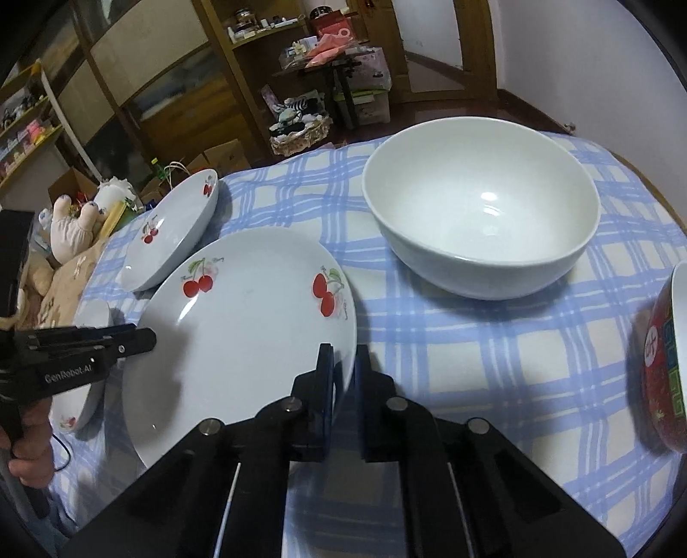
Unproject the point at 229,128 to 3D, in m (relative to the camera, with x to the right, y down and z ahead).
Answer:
(-0.558, -0.774, 1.059)

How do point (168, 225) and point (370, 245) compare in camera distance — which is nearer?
point (370, 245)

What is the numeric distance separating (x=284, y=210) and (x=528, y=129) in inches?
8.38

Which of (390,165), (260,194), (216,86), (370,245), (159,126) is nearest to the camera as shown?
(390,165)

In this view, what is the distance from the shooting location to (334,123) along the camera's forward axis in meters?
1.193

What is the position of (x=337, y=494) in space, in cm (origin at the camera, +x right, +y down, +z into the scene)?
(-0.2, 9.9, 9.6)

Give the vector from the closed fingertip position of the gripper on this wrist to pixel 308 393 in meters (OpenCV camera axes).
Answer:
(-0.013, 0.001, -0.042)

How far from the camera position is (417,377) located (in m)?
0.117

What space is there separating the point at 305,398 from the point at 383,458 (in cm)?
3.4

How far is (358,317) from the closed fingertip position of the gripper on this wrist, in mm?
26

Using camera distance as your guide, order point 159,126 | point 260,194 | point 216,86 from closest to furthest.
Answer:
point 260,194, point 216,86, point 159,126

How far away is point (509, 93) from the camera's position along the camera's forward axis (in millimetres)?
1176

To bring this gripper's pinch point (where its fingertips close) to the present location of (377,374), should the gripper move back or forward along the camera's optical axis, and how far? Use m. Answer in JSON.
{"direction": "back", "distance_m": 0.033}

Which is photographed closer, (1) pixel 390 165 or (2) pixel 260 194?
(1) pixel 390 165

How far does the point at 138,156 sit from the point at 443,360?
1.878 meters

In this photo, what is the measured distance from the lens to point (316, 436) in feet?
0.220

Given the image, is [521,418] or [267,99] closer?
[521,418]

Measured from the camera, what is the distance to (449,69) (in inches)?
48.80

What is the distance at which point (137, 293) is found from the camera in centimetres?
24.8

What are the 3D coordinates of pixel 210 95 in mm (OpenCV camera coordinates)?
(-640, -915, 916)

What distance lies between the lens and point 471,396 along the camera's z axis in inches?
4.16

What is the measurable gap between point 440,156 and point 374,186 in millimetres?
65

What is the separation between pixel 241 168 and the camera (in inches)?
40.25

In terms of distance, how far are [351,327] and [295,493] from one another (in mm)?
91

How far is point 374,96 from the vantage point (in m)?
1.110

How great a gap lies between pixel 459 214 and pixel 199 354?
213mm

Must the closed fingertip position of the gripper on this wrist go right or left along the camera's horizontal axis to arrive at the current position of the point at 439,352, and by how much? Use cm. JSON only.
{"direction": "right", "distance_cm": 4.7}
